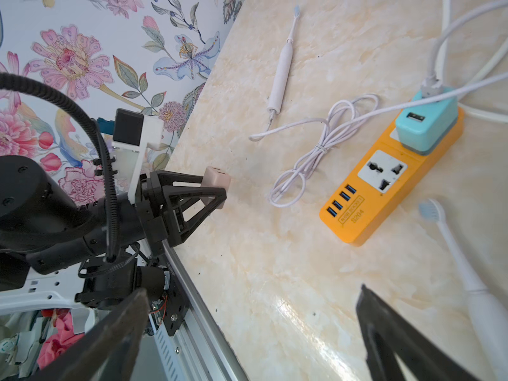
If you guide a person sharing the camera's view toward the orange power strip by clock directions, with 12 straight ahead, is it closer to 3 o'clock or 9 o'clock? 3 o'clock
If someone wants to set a spoon beside the charging plug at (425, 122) on the same side as the gripper, which side, left or right, in the camera's view should they use? left
If the charging plug were moved farther out on its current side of the gripper, which way would it go in the image, right or left? right
